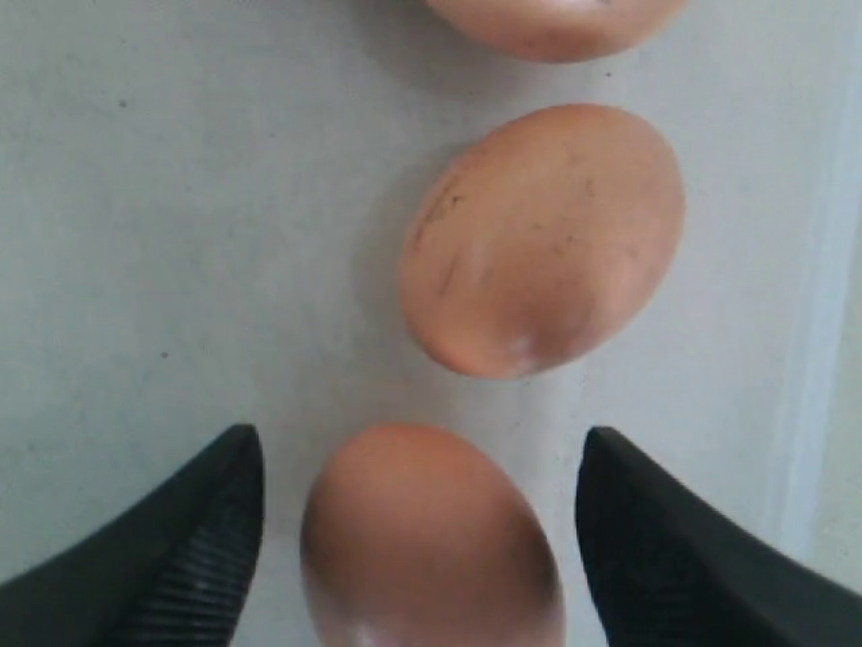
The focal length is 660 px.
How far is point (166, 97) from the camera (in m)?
0.128
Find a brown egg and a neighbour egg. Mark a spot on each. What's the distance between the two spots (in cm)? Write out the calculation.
Brown egg: pixel (424, 541), depth ≈ 10.1 cm
Neighbour egg: pixel (546, 243), depth ≈ 10.5 cm
Offset in the image plane ≈ 4.9 cm
Depth offset = 10.5 - 10.1 = 0.4 cm
Distance = √(offset in the image plane² + depth offset²) = √(4.9² + 0.4²) = 4.9 cm
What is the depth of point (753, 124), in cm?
16.4
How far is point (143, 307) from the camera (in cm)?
12.9
